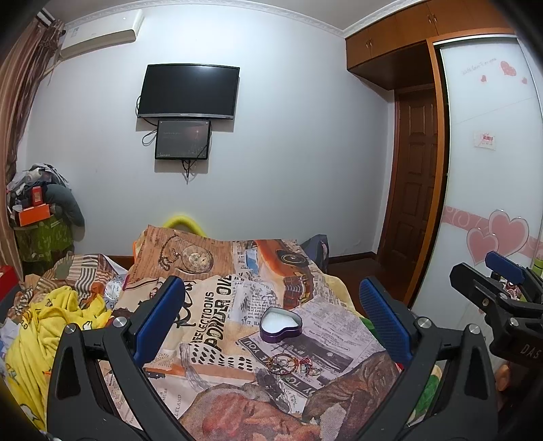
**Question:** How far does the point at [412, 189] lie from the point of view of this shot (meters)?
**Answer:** 1.72 metres

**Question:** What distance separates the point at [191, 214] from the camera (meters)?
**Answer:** 1.50 metres

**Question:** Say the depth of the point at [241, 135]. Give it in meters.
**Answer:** 1.47 metres

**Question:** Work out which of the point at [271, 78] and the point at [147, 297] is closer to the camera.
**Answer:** the point at [147, 297]

